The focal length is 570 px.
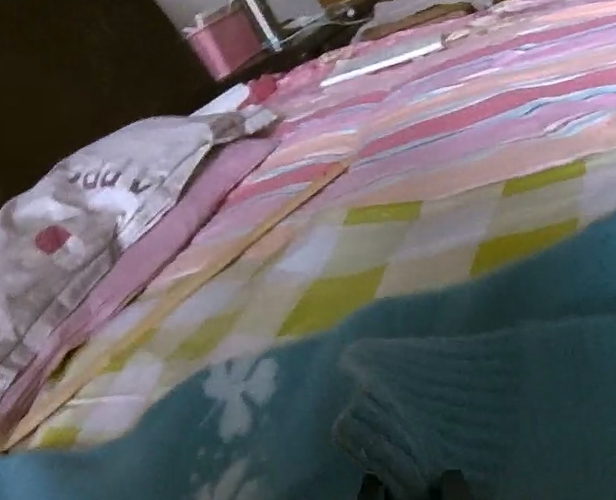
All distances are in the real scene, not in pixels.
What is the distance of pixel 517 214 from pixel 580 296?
12.2cm

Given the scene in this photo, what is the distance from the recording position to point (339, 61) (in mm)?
1073

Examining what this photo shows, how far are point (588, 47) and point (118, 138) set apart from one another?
1.936 ft

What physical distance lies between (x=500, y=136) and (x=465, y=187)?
0.085 m

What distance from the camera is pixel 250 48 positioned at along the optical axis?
144.3 centimetres

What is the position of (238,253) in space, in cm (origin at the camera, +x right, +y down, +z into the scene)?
(-6.4, 0.3, 52.4)

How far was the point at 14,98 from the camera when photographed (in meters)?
0.962

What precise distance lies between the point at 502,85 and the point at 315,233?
0.900 ft

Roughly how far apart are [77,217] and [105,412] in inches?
11.88

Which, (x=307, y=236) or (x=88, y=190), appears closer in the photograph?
(x=307, y=236)

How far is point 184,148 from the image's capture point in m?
0.716

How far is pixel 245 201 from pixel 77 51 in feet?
2.314

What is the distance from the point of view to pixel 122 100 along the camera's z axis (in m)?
1.152

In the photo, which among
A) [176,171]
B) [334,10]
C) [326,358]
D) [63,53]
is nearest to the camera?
[326,358]

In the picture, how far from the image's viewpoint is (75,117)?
3.449 ft

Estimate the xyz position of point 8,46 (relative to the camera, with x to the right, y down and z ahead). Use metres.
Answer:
(-0.599, -0.420, 0.974)

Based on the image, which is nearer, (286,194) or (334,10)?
(286,194)

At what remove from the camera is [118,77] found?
1.156m

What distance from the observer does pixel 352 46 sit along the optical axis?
1.156 metres

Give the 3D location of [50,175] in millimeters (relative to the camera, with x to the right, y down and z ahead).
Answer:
(-344, -109, 705)

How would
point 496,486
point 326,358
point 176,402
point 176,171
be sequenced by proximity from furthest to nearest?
point 176,171 → point 176,402 → point 326,358 → point 496,486

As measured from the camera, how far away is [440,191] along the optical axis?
39.2cm

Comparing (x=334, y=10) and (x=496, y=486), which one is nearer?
(x=496, y=486)
